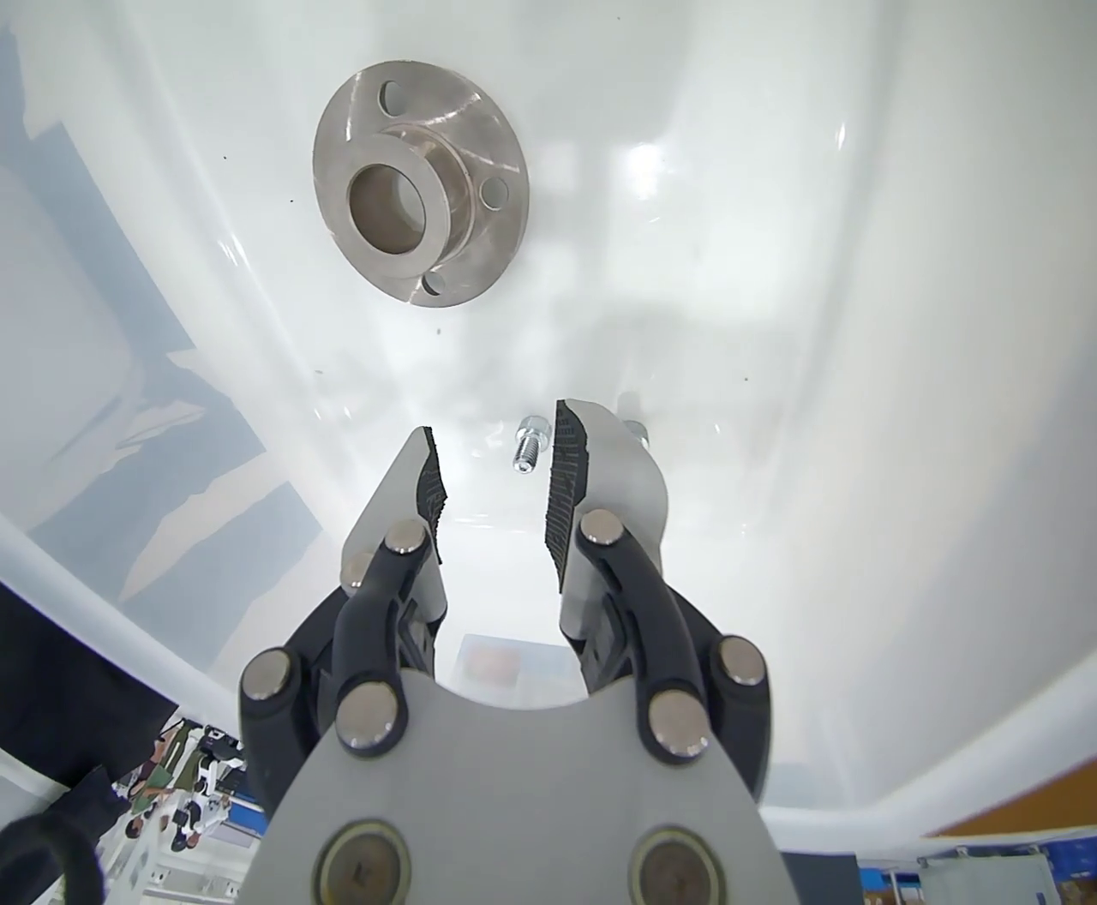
If this photo were flipped upside down, would the metal flange appear above the screw near <535, 432>? no
Under the convention that brightness falls off with distance from the lens in a depth image, which object shows up more dimly, the screw near <535, 432> or the metal flange? the screw
